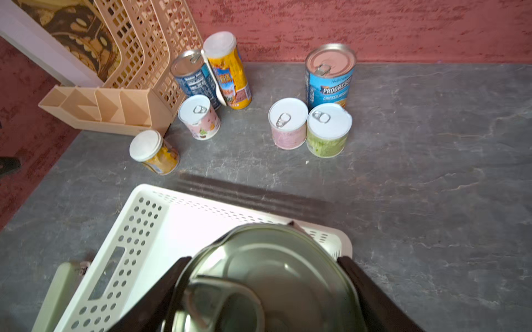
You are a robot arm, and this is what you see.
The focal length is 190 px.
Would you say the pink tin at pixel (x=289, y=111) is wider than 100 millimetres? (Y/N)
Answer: N
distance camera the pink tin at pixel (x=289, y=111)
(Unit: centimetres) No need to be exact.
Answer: roughly 36 centimetres
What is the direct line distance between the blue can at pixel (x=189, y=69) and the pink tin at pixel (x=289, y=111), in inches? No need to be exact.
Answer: roughly 9 inches
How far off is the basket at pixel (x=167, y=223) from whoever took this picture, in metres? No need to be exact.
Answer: roughly 0.36 metres
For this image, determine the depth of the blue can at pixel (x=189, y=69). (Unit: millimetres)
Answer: roughly 402 millimetres
